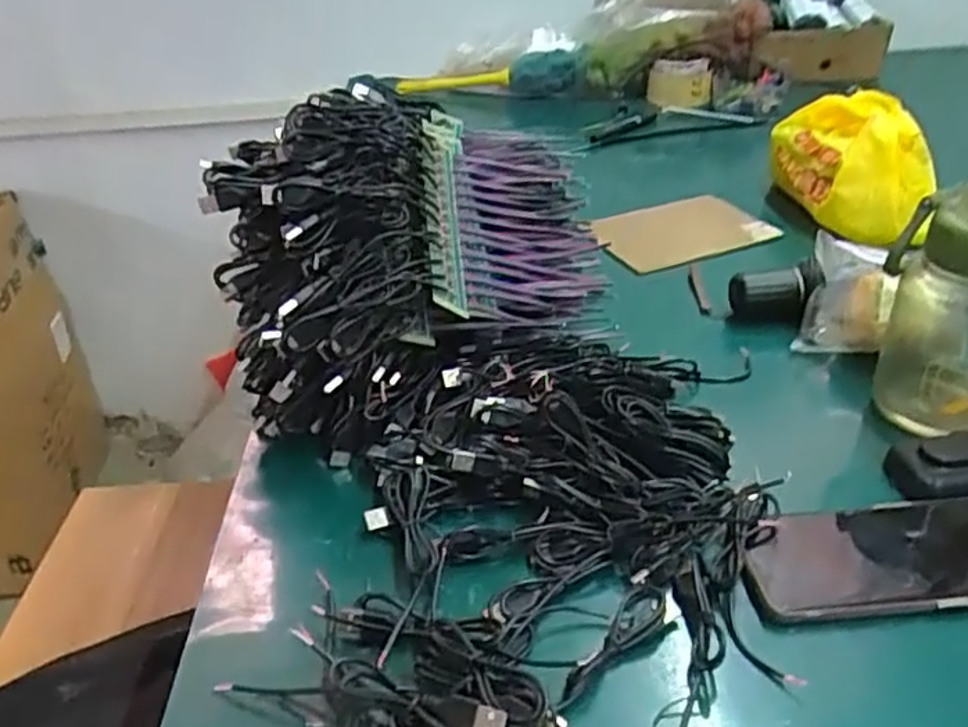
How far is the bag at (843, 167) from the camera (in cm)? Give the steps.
Opposite edges: (769, 169), (935, 169)
True size: about 17.0 cm
Size in the image = 935 - 769 = 166 px
Focal length: about 820 px
Distance from the camera = focal length * true size / size in the image = 820 * 17.0 / 166 = 84.0 cm
